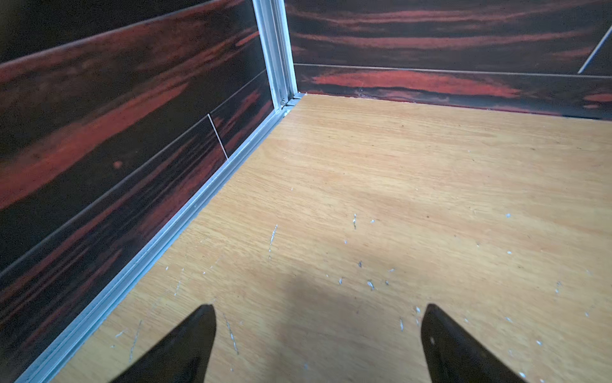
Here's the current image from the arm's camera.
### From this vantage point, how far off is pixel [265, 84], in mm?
about 421 mm

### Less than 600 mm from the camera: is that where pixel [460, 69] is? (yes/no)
yes

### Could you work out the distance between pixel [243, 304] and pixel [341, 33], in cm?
about 40.2 cm

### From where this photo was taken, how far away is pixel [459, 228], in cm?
about 20.6 cm

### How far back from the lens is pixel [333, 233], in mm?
about 216 mm

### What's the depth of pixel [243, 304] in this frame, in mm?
about 180 mm

